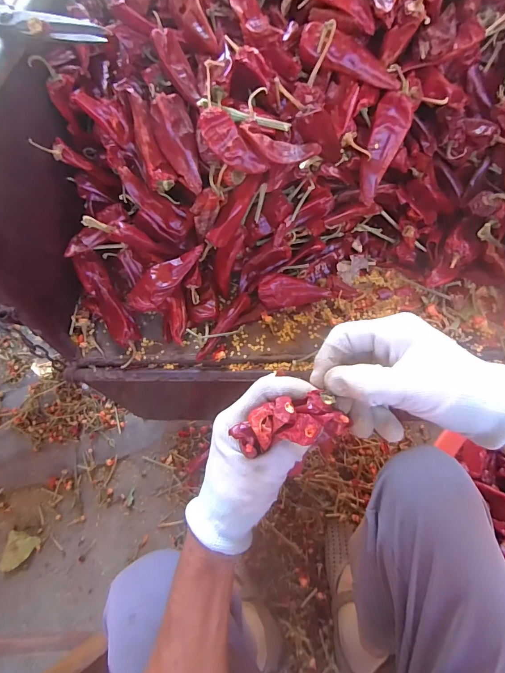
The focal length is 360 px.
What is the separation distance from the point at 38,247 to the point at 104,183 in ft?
0.418

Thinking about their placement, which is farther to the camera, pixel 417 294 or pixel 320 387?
pixel 417 294

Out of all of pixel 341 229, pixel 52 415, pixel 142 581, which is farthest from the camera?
pixel 52 415

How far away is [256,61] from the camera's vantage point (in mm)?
318

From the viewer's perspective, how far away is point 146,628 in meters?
0.297

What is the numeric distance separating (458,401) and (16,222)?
374 mm

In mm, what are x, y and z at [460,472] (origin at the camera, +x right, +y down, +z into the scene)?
(220, 144, 382)

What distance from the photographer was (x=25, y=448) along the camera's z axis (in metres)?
0.749

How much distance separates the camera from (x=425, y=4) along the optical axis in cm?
29.4

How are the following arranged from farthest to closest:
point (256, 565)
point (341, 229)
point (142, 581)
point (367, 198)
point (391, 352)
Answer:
point (256, 565), point (341, 229), point (367, 198), point (142, 581), point (391, 352)

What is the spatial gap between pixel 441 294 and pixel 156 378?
33.6 centimetres

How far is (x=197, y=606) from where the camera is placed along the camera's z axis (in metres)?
0.263

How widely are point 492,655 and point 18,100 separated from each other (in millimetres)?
667

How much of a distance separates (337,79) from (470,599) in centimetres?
50.3

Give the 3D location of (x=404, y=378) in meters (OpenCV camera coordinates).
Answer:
(0.098, 0.027, 0.233)

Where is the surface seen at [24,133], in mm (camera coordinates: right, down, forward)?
(-214, -190, 331)

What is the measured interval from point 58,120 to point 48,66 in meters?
0.048

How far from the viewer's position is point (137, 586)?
0.314m

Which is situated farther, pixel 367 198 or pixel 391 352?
pixel 367 198

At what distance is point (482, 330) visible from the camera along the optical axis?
395 mm

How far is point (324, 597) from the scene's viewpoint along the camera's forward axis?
63.7cm

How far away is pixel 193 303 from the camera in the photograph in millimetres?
403
